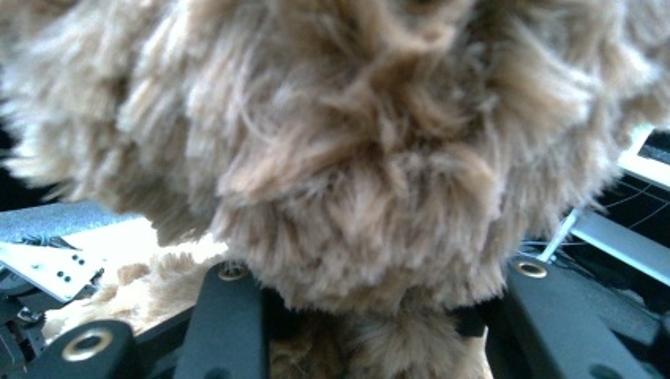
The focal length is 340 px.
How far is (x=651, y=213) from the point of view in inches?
62.19

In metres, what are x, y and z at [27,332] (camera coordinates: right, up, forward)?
(-0.260, -0.121, 0.290)

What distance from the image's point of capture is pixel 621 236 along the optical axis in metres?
1.56

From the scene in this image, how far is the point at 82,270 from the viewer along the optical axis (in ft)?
1.05

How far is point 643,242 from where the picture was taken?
4.968 feet

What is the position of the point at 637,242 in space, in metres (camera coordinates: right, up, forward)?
(1.360, -0.232, 1.522)

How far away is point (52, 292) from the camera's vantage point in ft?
0.98

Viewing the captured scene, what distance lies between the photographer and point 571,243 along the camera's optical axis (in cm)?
179.9

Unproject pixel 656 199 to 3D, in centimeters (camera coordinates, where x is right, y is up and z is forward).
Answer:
(148.2, -4.2, 156.3)

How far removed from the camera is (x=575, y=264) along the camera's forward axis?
1.80m

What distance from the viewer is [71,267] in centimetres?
31.4

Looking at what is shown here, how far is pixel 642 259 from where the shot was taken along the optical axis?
4.834 feet
